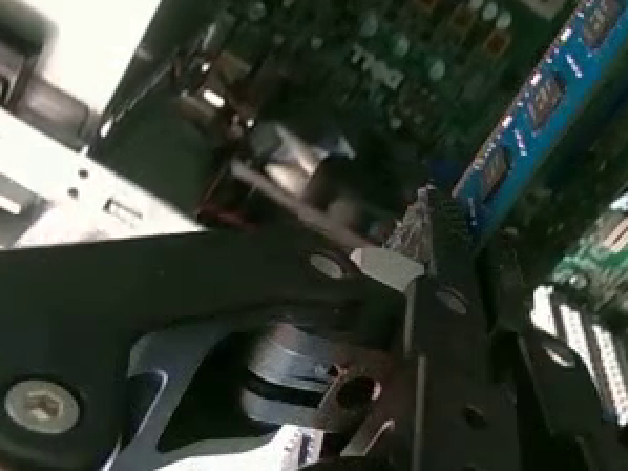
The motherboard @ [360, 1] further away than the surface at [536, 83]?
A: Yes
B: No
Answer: A
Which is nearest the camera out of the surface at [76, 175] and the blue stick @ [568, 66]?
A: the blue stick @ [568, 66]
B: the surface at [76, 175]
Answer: A
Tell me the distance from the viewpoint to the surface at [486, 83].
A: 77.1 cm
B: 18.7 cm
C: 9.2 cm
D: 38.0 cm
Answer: D
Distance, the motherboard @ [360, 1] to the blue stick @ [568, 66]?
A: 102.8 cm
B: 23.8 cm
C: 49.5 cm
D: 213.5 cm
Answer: B
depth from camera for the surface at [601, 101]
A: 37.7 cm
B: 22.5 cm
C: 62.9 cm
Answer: A
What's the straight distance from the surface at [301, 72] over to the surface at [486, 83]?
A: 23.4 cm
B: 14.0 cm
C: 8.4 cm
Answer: C
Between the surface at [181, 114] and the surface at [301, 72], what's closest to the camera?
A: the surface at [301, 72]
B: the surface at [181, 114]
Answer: B
